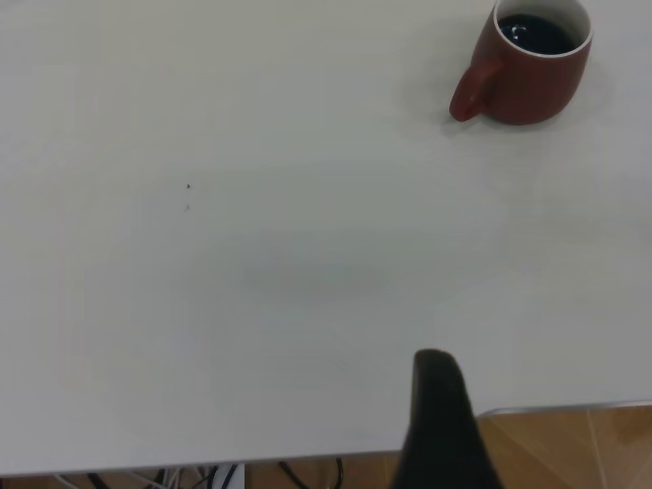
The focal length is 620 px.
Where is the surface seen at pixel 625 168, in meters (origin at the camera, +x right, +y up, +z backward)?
(0.252, 0.072, -0.544)

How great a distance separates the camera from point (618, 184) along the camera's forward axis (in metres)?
0.538

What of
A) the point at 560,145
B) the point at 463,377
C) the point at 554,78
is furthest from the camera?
the point at 560,145

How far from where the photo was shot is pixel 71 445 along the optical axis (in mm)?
474

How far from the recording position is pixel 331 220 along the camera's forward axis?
540 millimetres

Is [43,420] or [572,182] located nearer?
[43,420]

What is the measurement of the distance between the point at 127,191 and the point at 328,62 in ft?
0.745

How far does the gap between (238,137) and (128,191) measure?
11.1 centimetres

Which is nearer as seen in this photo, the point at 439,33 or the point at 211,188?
the point at 211,188

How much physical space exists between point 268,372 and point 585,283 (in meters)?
0.262

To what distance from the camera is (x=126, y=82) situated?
61.5cm

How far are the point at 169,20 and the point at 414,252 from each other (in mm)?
356

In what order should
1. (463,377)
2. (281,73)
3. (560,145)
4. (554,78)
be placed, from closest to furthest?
(463,377) < (554,78) < (560,145) < (281,73)

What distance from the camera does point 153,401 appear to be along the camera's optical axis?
484 mm

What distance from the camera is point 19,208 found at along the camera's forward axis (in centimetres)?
56.2

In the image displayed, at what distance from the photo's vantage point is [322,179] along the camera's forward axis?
55.7cm

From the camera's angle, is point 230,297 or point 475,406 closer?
point 475,406

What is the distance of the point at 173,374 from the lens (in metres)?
0.492

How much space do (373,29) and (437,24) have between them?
0.208 ft

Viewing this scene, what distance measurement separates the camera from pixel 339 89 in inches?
23.52

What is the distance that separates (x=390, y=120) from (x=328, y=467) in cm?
119.9

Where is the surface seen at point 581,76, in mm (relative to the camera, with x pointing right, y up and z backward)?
(231, 163, -587)

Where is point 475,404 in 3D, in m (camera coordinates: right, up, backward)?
(0.106, -0.115, -0.469)
